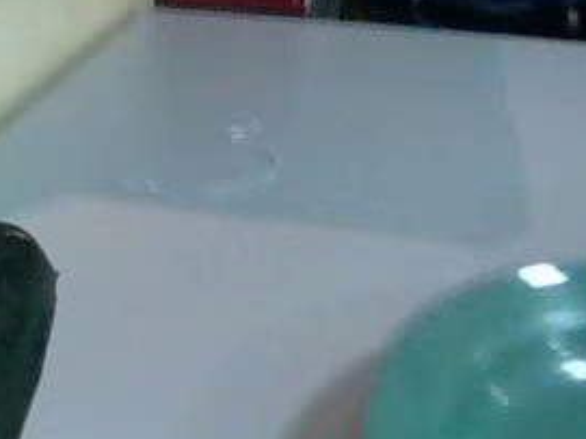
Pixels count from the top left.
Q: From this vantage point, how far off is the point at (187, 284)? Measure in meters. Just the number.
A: 0.39
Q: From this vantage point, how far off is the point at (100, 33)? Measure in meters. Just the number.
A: 0.71
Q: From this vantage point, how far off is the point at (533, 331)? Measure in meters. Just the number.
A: 0.33
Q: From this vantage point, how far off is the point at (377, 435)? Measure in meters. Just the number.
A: 0.27
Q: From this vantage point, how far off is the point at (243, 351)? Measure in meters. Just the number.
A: 0.34
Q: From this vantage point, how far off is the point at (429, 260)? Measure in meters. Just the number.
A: 0.41
